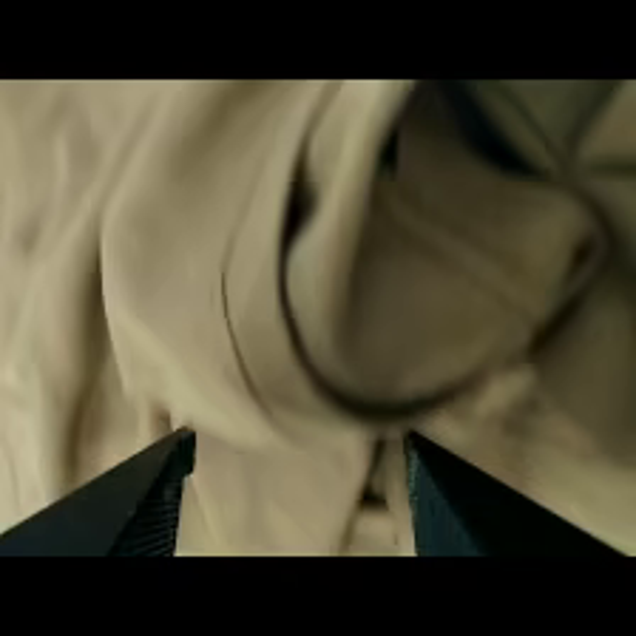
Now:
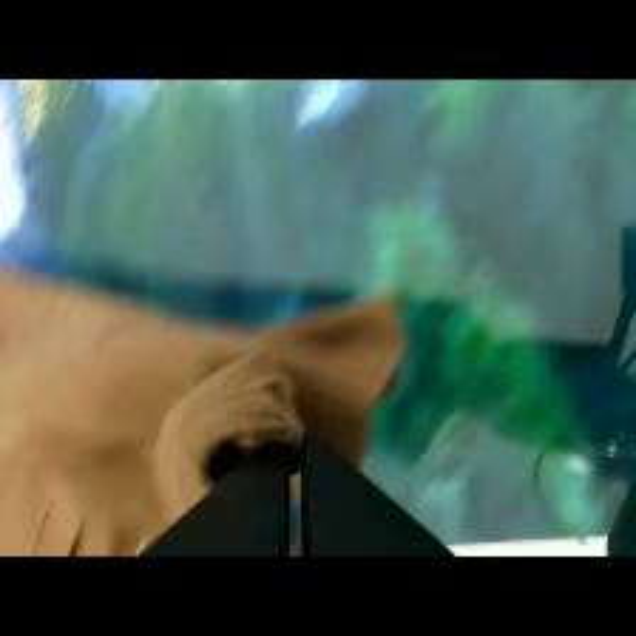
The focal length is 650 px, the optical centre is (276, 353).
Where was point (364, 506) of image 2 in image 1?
on the gripper
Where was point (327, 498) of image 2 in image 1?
on the gripper
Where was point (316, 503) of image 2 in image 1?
on the gripper
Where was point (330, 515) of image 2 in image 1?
on the gripper
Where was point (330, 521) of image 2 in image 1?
on the gripper
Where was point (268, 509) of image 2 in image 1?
on the gripper
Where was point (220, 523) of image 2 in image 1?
on the gripper
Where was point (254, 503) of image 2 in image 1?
on the gripper
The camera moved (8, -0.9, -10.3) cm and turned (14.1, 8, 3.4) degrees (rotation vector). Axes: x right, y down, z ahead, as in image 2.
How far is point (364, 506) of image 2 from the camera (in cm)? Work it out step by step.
In image 1: it moves with the camera, so can't triangulate
Estimated depth ≈ 14.6 cm
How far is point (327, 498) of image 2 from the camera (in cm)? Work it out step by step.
In image 1: it moves with the camera, so can't triangulate
Estimated depth ≈ 15.3 cm
